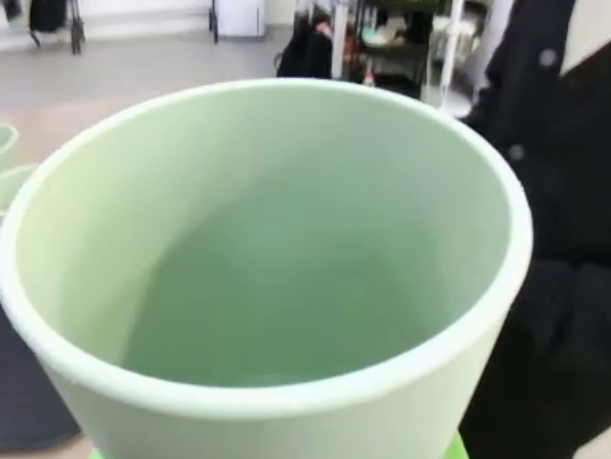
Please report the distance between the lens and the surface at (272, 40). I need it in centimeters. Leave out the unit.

404.2

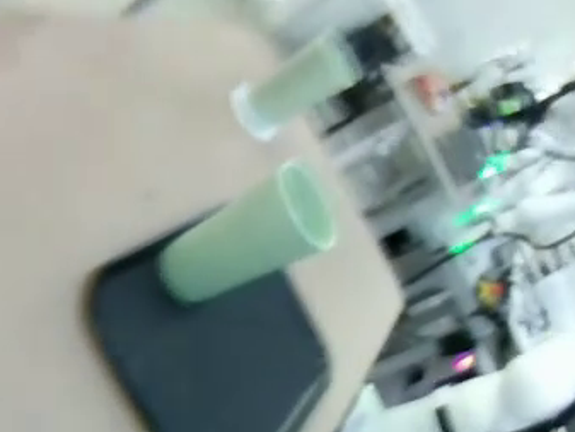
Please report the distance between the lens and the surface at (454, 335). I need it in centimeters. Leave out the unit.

260.9

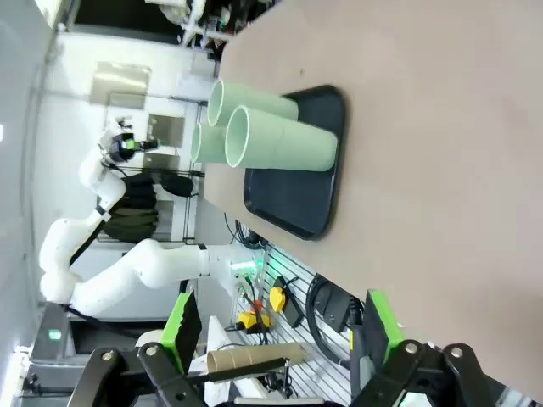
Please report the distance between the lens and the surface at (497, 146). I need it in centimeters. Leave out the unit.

24.9

